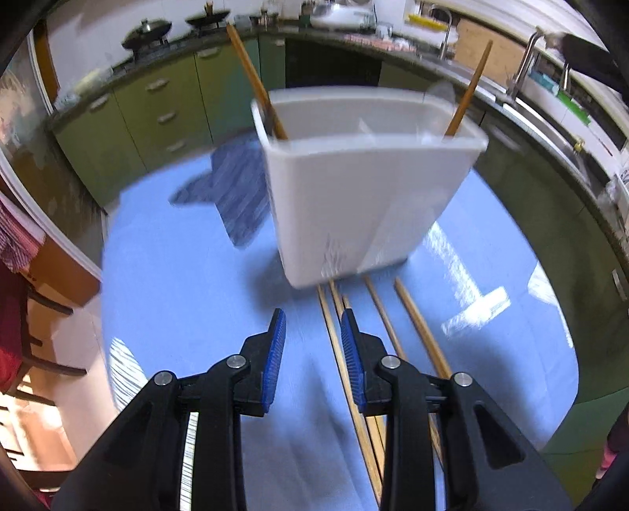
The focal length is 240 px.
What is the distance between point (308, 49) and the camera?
0.80m

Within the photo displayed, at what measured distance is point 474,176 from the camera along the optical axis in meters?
0.34

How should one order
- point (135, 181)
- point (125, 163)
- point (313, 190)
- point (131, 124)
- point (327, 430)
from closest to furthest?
point (313, 190)
point (327, 430)
point (131, 124)
point (125, 163)
point (135, 181)

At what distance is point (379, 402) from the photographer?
6.2 cm

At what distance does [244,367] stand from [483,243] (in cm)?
32.9

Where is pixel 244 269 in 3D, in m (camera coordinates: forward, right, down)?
(0.240, -0.069, 0.012)

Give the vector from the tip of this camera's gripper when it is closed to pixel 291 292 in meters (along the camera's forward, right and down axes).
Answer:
(0.099, -0.020, -0.001)

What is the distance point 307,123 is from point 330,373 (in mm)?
194

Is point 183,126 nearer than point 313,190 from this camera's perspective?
No

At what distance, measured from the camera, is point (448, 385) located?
64mm

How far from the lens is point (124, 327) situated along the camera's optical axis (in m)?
0.20

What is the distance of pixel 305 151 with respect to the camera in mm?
94

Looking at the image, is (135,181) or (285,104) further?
(135,181)

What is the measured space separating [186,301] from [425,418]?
0.762 feet

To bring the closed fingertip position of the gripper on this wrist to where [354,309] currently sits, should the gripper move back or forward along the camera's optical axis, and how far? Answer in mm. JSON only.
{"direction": "forward", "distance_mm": 93}

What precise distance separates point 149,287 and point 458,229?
0.39 metres

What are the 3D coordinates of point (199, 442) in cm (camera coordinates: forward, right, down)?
(4.3, -2.9, 4.7)

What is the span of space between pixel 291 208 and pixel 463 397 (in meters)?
0.12

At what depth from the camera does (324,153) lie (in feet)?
0.31

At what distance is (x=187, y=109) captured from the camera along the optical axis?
3.531ft

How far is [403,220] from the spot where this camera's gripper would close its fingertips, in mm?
99

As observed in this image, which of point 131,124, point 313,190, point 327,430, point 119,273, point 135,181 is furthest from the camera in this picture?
point 135,181

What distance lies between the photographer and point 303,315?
0.22m

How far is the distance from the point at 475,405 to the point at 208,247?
265 mm

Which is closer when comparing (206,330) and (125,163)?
(206,330)

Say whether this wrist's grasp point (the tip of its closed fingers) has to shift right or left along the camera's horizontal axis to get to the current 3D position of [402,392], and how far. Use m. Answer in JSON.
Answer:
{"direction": "right", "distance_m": 0.027}

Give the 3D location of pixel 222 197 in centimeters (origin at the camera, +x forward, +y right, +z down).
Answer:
(28.8, -11.5, -7.6)
